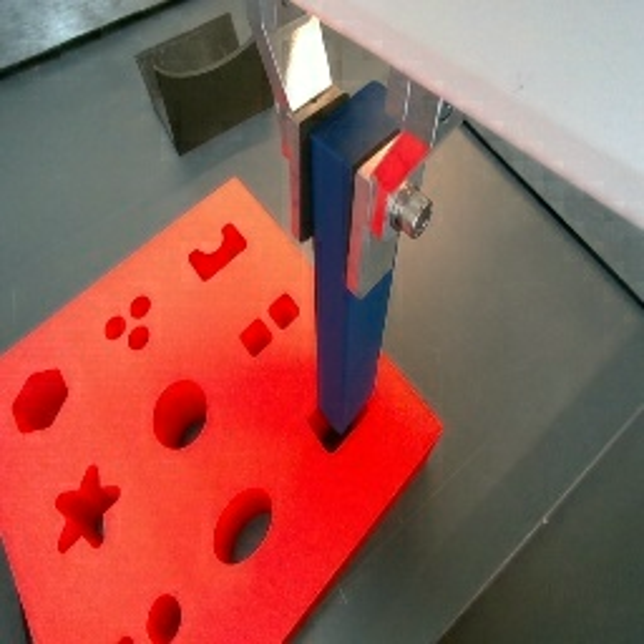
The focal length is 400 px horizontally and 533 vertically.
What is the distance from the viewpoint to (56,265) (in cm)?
36.7

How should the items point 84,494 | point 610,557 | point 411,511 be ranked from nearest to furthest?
point 610,557, point 84,494, point 411,511

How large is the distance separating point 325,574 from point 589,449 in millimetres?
213

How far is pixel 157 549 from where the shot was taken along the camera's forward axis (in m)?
0.220

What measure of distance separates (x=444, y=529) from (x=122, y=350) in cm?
24.0

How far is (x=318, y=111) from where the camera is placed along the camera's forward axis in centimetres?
12.6

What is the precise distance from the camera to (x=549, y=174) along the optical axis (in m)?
0.387

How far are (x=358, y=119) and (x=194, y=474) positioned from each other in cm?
18.2

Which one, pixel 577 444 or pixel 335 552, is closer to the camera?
pixel 335 552

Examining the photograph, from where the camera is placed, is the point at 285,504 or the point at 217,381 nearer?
the point at 285,504

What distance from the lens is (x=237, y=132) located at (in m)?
0.439

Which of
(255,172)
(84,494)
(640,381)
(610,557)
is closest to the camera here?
(610,557)

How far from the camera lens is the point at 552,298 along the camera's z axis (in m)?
0.342

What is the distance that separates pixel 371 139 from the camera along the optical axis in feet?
0.404

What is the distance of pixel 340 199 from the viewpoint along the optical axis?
0.129m

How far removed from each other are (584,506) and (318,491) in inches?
6.87

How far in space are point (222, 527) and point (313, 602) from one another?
0.063m

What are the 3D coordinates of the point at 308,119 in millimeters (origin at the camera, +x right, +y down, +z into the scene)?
(-2, -49, 124)

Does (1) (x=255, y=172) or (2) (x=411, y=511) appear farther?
(1) (x=255, y=172)

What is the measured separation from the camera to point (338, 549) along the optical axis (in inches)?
8.63

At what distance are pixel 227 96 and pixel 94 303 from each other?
225 mm

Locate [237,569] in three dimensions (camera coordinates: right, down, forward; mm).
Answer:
(-42, 101, 215)

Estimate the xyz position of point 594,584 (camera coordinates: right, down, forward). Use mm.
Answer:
(141, 98, 196)
